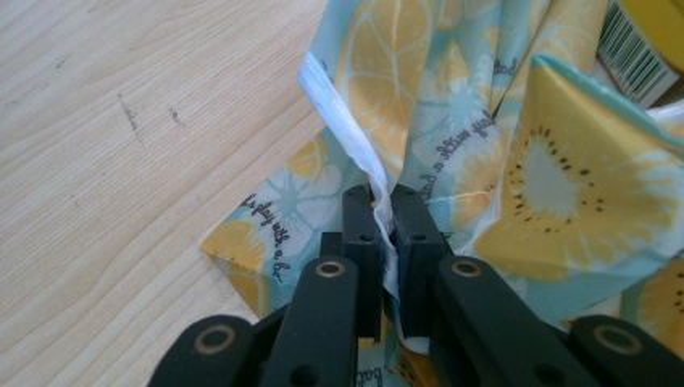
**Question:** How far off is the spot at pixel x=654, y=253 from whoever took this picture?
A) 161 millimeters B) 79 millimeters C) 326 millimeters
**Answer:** B)

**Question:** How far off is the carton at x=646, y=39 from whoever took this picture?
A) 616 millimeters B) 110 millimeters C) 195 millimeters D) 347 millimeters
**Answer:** B)

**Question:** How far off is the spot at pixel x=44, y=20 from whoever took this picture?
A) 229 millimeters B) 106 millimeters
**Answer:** A)

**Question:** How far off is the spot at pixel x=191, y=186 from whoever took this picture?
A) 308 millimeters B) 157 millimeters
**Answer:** B)

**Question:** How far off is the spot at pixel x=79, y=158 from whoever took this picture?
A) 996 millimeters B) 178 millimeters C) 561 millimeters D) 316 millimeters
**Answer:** B)

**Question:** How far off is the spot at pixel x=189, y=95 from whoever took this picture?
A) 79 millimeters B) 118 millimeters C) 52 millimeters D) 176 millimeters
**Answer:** D)

